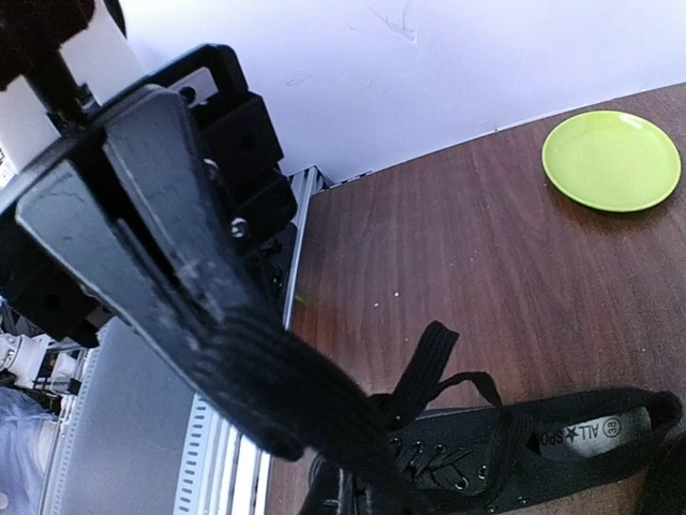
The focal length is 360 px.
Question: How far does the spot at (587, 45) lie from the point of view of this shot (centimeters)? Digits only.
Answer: 35.1

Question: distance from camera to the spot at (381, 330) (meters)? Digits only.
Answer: 0.333

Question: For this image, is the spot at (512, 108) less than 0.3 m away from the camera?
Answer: No

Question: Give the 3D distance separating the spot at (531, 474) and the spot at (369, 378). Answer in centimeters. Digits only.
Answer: 17.3

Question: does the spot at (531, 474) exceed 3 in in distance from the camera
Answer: Yes

